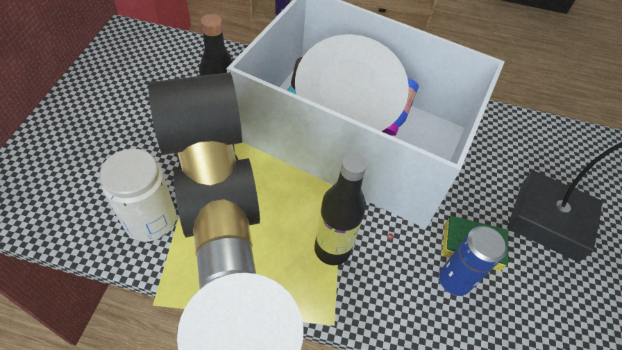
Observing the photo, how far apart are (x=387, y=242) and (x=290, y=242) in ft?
0.52

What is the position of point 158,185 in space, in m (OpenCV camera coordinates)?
(-0.212, 0.014, 0.629)

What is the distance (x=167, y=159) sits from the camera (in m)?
0.80

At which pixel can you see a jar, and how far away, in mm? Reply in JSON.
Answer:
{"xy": [138, 194], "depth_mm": 607}

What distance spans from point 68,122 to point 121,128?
0.10 meters

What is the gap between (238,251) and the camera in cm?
44.9

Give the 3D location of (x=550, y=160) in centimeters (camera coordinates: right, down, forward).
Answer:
(45.9, -2.7, 86.7)

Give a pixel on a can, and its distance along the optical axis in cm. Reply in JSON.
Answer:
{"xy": [473, 260], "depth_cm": 60.4}

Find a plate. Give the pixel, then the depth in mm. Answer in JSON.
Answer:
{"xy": [354, 79], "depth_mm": 786}

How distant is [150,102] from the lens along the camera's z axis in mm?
442

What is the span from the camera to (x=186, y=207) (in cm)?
47.5

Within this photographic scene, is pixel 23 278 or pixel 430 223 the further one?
pixel 23 278

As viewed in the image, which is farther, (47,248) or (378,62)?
(378,62)

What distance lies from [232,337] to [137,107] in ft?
2.28

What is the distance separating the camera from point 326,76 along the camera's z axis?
30.89 inches

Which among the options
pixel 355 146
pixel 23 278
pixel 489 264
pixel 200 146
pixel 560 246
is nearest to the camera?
pixel 200 146

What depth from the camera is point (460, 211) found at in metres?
0.79

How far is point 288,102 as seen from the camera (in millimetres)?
691

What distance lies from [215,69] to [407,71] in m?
0.36

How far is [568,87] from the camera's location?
1956 millimetres

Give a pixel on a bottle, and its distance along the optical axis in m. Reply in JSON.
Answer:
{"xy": [341, 212], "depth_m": 0.588}
